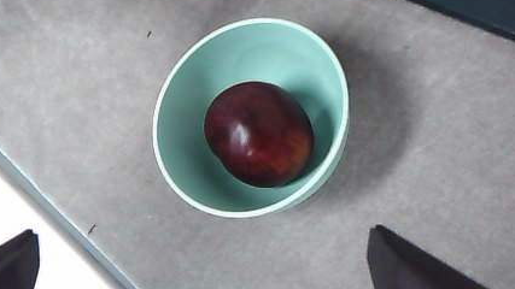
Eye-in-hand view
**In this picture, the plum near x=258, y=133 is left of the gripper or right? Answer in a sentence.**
To grasp the plum near x=258, y=133, the jaws have to slide right.

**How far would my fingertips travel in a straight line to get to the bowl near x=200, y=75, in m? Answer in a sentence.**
Measured at the fingertips, my distance to the bowl near x=200, y=75 is 0.240 metres.

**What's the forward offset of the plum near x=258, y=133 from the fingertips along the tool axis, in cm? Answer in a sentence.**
Counting only the direction the gripper points, the plum near x=258, y=133 is ahead of the jaw tips by 17.2 centimetres.

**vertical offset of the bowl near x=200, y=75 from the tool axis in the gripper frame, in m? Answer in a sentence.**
The TCP, moving up or down in the gripper's frame to center on the bowl near x=200, y=75, needs to go 0.032 metres down.

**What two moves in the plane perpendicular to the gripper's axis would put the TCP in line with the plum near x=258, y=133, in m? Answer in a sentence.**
The alignment correction needed for the plum near x=258, y=133 in the gripper's own frame is 0.030 metres right and 0.046 metres down.

